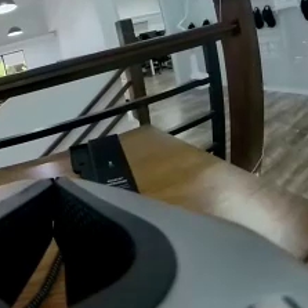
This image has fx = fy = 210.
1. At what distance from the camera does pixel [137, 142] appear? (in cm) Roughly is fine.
It's roughly 72 cm from the lens.
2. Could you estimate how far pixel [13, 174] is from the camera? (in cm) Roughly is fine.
Its depth is about 59 cm.
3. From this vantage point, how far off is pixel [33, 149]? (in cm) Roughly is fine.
Pixel [33, 149] sits about 207 cm away.
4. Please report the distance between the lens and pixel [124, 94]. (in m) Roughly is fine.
I'd estimate 2.51 m.
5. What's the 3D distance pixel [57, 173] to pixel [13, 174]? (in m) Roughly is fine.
approx 0.16 m
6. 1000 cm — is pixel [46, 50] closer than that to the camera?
Yep
